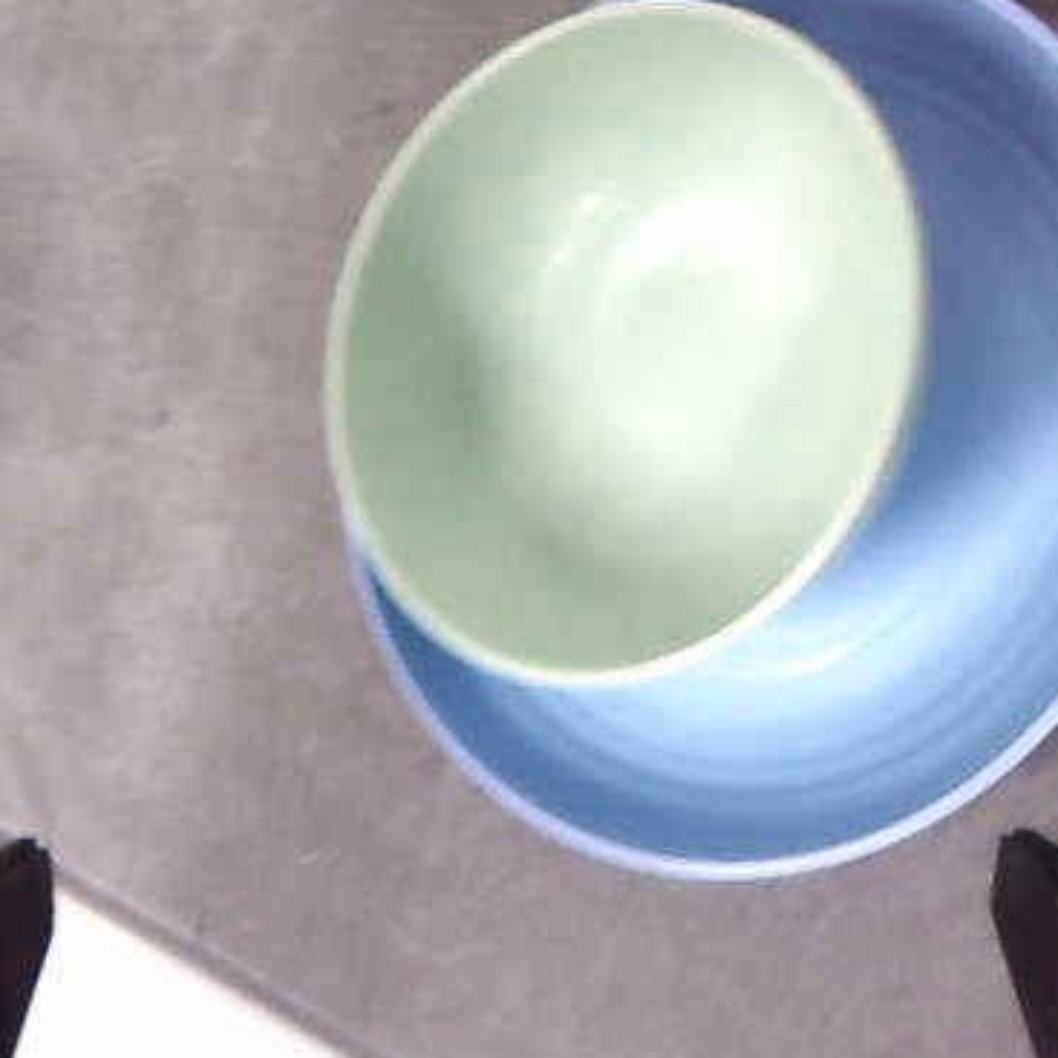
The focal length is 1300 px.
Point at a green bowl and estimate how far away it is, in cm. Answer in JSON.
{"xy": [627, 324], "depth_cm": 31.9}
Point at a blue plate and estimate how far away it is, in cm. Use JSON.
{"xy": [926, 661], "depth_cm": 27.6}
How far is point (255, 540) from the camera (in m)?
0.391
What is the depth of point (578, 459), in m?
0.325
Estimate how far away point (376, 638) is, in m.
0.365
